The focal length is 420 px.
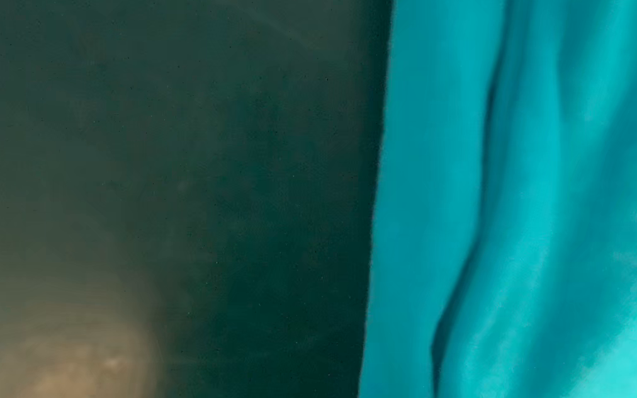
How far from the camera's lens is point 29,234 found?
0.077 meters

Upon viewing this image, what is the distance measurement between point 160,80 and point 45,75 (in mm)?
15

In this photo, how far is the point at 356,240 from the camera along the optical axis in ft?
0.266

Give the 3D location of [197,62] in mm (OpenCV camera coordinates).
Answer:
(-18, -19, 72)

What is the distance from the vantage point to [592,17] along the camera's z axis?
0.200 feet

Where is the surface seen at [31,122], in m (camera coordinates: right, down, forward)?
(-0.040, -0.010, 0.073)

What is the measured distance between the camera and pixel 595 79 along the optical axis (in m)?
0.062

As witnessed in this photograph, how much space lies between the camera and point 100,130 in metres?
0.073

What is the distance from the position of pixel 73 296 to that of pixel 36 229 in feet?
0.038

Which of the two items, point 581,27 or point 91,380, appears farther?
point 91,380

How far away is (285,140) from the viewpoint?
0.249ft

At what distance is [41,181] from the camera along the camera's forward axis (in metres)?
0.075

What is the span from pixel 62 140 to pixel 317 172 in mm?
38

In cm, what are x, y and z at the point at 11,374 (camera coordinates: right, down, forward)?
(-5.0, 2.8, 8.2)

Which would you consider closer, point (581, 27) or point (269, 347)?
point (581, 27)

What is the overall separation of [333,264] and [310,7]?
42mm

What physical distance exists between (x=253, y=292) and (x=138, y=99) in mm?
35

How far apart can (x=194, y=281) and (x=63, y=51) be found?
3.7 cm

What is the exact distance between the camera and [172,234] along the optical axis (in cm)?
7.8

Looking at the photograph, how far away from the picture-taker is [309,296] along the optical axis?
0.273 ft
